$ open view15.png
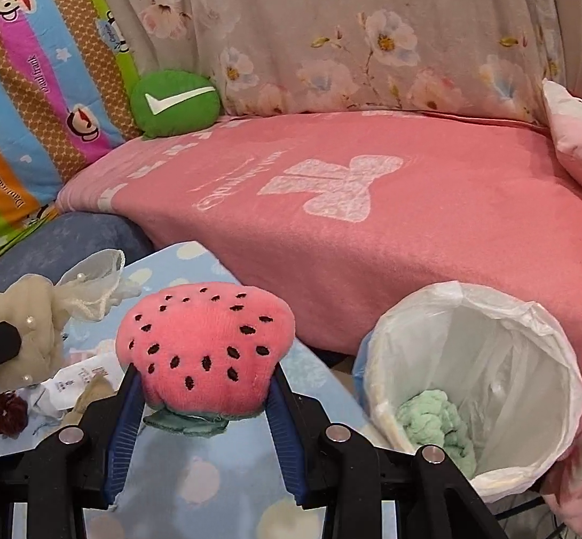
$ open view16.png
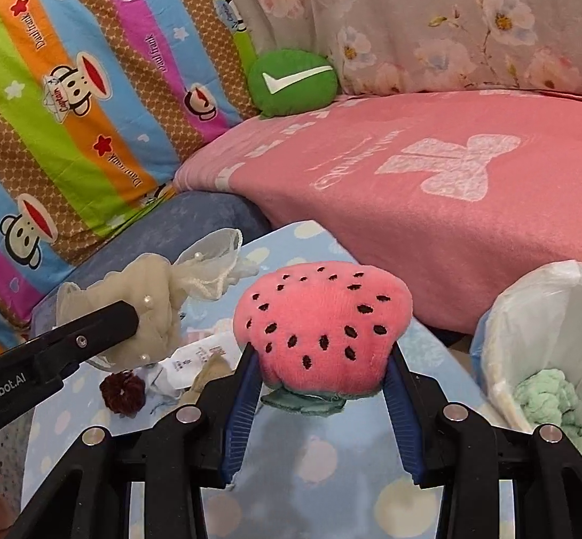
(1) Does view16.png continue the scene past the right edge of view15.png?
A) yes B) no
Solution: B
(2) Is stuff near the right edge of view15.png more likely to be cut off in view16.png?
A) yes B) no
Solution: A
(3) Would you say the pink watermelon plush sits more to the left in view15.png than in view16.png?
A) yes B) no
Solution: A
